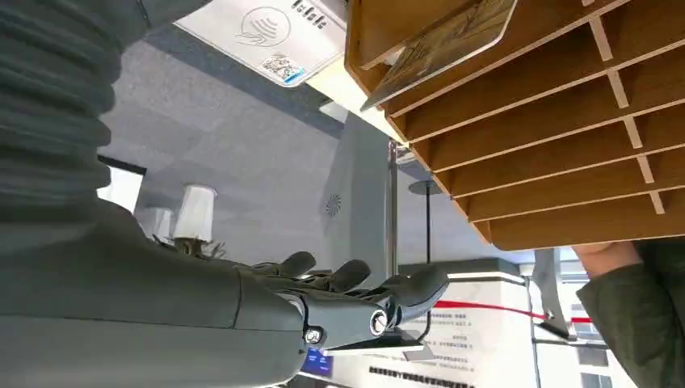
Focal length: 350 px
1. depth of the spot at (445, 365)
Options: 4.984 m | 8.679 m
4.984 m
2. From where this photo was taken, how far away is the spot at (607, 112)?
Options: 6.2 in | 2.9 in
6.2 in
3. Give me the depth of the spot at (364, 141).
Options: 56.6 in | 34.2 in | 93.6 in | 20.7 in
56.6 in
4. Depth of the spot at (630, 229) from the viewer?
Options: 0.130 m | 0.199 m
0.199 m
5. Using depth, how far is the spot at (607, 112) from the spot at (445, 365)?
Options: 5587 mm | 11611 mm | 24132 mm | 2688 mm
5587 mm
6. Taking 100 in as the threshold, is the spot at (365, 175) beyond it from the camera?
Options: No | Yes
No
